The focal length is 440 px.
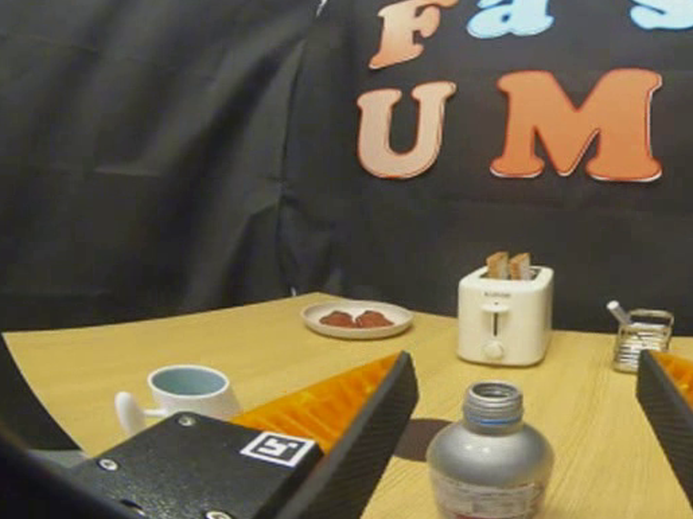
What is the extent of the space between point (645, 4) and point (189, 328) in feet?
4.116

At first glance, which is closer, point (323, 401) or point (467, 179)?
point (323, 401)

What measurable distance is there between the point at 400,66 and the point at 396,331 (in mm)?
778

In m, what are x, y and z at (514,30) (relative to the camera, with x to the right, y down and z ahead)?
(0.354, -0.618, 0.844)

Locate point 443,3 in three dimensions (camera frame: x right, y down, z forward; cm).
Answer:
(19.9, -77.4, 96.8)

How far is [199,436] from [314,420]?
0.034m

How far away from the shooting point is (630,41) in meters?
0.669

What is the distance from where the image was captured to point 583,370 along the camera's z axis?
22.83 inches

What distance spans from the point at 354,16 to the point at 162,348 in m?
1.156

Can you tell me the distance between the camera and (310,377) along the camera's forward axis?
25.01 inches

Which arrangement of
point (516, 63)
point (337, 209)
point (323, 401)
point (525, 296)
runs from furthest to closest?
point (337, 209) → point (516, 63) → point (525, 296) → point (323, 401)

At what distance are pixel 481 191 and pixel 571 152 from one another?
234 millimetres

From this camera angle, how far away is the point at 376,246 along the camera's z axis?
1187 millimetres

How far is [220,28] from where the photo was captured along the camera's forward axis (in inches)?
42.56

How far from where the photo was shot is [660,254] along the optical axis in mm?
705

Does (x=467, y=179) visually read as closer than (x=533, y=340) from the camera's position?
No

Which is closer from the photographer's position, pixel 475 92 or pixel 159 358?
pixel 159 358

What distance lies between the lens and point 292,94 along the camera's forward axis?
4.364 ft

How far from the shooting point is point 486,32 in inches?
35.24

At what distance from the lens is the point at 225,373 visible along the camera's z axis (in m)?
0.628

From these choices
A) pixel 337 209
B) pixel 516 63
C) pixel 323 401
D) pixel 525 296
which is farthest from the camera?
pixel 337 209

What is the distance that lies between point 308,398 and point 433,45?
1119mm

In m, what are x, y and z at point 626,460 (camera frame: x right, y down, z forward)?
(0.242, 0.241, 0.327)
